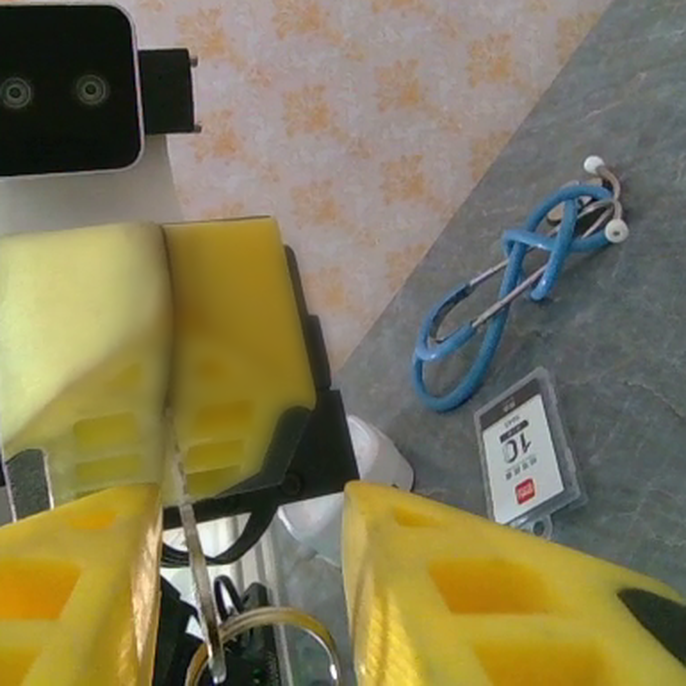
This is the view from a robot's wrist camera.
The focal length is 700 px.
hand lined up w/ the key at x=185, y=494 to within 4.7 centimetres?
yes
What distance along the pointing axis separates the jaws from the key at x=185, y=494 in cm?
That'd be 2.5 centimetres.
